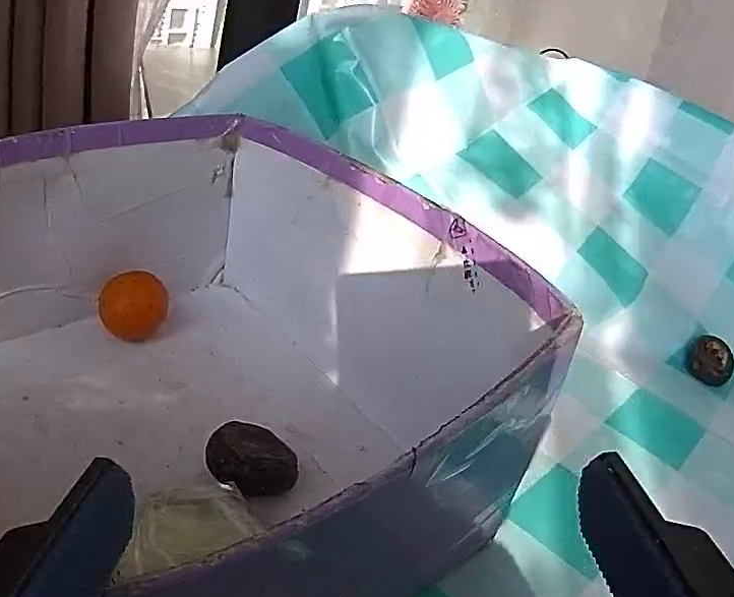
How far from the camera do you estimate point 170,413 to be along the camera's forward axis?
0.298 metres

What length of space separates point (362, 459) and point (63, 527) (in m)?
0.220

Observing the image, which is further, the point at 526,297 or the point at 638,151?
the point at 638,151

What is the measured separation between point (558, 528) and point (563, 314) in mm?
123

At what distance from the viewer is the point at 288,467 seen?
0.832ft

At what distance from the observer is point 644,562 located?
0.273 ft

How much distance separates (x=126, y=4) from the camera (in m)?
0.720

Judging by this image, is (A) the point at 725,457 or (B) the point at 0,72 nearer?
(A) the point at 725,457

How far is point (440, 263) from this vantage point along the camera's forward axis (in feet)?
0.919

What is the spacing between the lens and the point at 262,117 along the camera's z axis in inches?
14.51

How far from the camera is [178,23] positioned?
3.342 ft

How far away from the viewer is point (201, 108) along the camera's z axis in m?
0.356

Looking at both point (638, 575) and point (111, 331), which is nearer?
point (638, 575)

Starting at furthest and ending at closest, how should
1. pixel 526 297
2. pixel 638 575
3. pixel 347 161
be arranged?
1. pixel 347 161
2. pixel 526 297
3. pixel 638 575

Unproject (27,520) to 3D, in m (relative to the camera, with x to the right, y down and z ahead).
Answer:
(-0.143, 0.093, 0.225)

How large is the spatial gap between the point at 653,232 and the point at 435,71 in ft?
0.745

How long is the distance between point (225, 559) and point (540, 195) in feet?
1.328

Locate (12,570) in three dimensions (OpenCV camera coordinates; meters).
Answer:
(-0.050, 0.038, 0.072)

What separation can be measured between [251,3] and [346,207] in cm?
28.4

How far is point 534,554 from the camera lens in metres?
0.261

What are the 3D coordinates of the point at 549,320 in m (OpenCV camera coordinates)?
(0.068, 0.008, 0.226)

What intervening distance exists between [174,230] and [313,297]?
0.096 m

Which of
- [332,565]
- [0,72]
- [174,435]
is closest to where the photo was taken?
[332,565]
